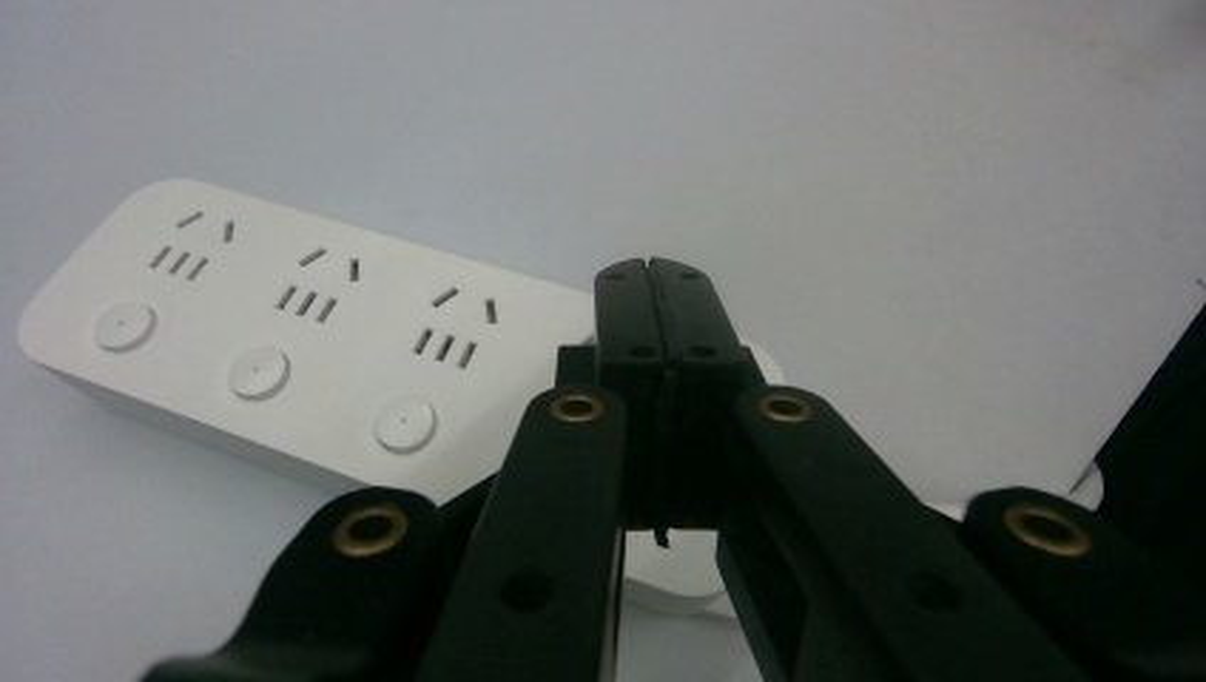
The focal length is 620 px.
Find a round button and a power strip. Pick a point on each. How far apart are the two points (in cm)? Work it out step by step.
Round button: at (263, 365), depth ≈ 16.0 cm
Power strip: at (334, 348), depth ≈ 16.4 cm
Gap in the image plane ≈ 1.7 cm
Depth gap = 16.4 − 16.0 = 0.4 cm
Total distance = √(gap in the image plane² + depth gap²) = √(1.7² + 0.4²) = 1.7 cm
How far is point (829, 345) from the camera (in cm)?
19.6
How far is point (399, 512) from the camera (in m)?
0.062
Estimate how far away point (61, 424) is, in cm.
18.6
